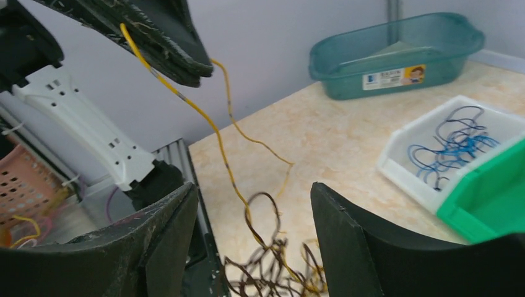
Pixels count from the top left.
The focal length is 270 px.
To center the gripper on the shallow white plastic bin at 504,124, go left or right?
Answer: Going by the photo, right.
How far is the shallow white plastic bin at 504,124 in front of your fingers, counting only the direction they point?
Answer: 198 millimetres more.
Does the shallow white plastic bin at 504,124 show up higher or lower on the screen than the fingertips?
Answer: The shallow white plastic bin at 504,124 is higher in the frame.
